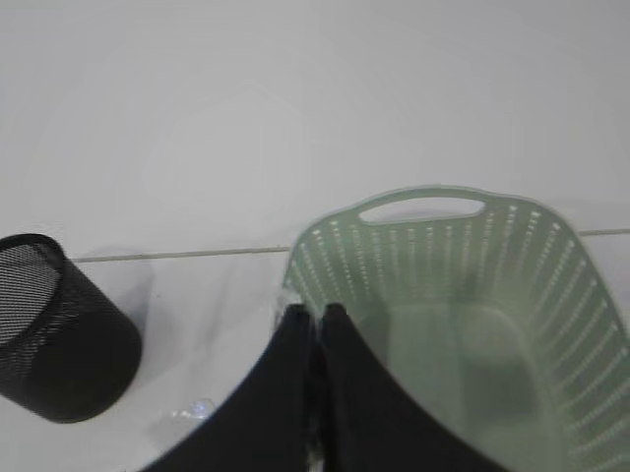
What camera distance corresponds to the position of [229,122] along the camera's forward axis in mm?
495

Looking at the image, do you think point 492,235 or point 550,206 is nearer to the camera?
point 492,235

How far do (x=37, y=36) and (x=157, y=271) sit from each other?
525 millimetres

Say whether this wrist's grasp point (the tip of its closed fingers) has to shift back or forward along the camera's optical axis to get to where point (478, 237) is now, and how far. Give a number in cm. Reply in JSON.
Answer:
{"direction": "forward", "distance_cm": 15.4}

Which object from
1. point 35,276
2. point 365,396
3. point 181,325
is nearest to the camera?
point 365,396

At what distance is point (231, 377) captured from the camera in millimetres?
320

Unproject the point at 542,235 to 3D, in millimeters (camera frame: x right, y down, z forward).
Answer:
(120, 9, 258)

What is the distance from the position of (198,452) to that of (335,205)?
13.37 inches

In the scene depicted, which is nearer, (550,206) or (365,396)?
(365,396)

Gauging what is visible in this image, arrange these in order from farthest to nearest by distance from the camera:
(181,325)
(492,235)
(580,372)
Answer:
1. (181,325)
2. (492,235)
3. (580,372)

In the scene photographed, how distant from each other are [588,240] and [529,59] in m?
0.212

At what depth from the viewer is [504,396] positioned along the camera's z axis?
0.279 m

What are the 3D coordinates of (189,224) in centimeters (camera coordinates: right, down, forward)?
(-11.0, 0.6, 41.6)

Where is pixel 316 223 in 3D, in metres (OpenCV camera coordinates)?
(0.000, 0.003, 0.269)

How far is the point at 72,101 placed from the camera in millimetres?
579

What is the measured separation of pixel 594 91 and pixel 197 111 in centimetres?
38.0

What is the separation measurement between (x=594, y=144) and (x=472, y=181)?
0.101m

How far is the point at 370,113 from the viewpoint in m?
0.463

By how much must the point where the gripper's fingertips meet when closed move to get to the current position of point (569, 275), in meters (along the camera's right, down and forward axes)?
(0.129, 0.004, 0.125)

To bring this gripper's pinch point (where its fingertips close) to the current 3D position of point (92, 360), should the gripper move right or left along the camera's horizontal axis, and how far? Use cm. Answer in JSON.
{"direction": "left", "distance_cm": 13.6}

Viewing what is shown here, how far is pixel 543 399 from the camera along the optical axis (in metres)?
0.269

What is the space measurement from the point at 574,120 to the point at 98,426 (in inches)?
16.81

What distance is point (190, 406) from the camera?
0.313 m

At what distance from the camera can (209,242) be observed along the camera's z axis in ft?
1.310

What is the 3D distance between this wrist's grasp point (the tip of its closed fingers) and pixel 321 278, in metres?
0.167

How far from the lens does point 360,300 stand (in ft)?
1.050
